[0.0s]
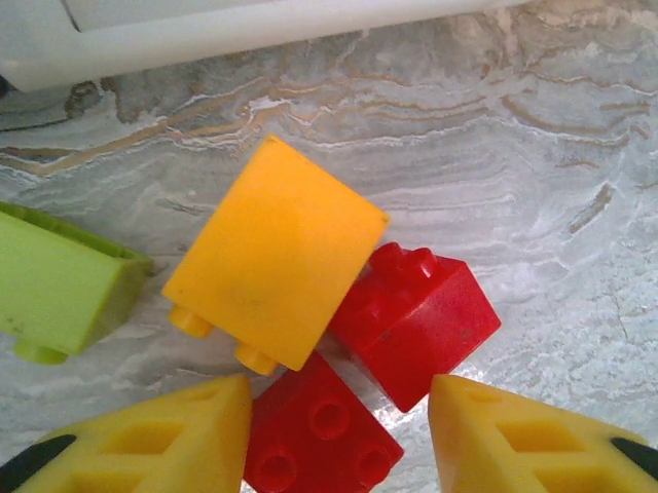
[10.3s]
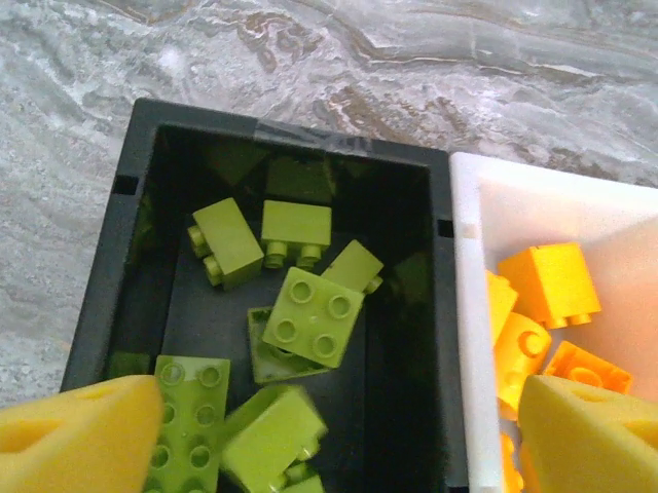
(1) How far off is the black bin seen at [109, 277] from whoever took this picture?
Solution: Approximately 11.9 centimeters
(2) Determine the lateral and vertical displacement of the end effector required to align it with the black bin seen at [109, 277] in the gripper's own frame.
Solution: Left 6.8 centimeters, up 1.2 centimeters
